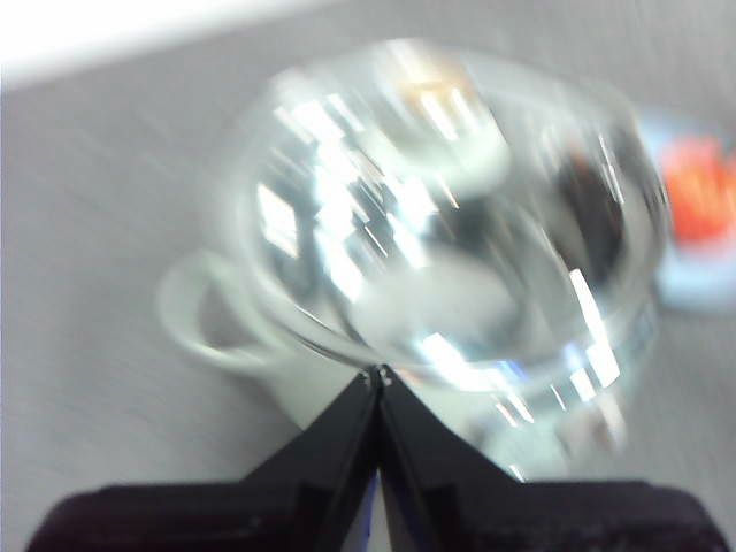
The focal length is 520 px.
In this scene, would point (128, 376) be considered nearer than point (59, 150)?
Yes

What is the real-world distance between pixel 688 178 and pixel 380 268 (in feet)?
0.856

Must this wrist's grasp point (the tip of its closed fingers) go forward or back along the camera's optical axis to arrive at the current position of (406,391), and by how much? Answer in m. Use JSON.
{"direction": "back", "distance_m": 0.020}

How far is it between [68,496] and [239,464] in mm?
106

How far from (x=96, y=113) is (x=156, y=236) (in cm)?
22.9

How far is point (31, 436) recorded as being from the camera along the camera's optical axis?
35.1 centimetres

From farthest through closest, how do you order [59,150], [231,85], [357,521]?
[231,85] → [59,150] → [357,521]

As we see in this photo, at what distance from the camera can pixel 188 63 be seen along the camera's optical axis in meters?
0.650

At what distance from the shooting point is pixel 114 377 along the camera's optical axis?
0.377 meters

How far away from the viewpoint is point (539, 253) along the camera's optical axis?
1.243 feet

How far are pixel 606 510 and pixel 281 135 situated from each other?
302mm

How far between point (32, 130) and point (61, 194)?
130 mm

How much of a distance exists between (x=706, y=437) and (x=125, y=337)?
41.0cm

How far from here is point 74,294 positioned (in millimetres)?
427

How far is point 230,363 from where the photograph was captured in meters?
0.246

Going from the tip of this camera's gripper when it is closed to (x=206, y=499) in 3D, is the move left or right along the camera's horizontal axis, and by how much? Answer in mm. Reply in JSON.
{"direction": "left", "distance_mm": 18}

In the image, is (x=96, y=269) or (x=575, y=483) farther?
(x=96, y=269)

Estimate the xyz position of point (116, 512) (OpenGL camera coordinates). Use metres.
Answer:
(-0.027, -0.024, -0.054)

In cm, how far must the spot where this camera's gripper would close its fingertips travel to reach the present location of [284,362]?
12.6

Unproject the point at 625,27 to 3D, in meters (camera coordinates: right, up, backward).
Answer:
(0.303, 0.305, -0.640)

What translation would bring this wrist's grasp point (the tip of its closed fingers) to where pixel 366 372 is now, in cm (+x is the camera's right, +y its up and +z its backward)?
(-0.2, 0.4, 0.9)

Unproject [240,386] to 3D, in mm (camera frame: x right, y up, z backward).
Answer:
(-96, -78, -369)

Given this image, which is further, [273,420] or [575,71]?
[575,71]

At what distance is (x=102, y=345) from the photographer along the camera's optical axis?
0.394 m

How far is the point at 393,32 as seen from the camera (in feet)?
2.176

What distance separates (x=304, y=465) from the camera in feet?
0.273

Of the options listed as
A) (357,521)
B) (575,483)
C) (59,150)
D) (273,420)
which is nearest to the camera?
(575,483)
